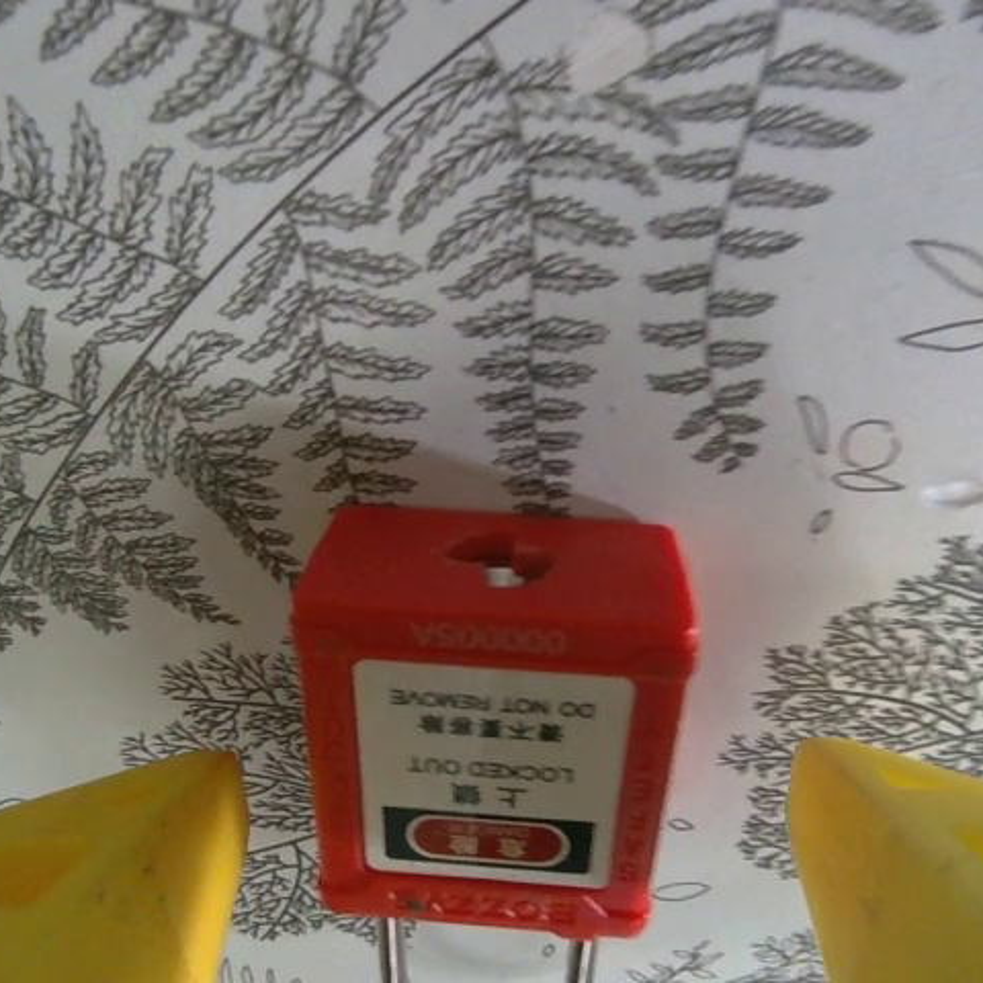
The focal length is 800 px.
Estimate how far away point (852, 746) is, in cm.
8.7
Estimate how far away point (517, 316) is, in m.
0.08
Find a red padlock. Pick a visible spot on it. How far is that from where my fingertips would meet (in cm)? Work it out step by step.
Where the fingertips would meet: at (517, 784), depth ≈ 9.4 cm
Red padlock: at (498, 664), depth ≈ 7.5 cm
Ahead = object depth − fingertip depth = 7.5 − 9.4 = -1.9 cm
Right of the fingertips ≈ -0.2 cm
Down from the fingertips ≈ -1.8 cm
Distance = √(ahead² + right² + down²) = √((-1.9)² + (-0.2)² + (-1.8)²) = 2.6 cm
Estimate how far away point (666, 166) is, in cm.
7.4
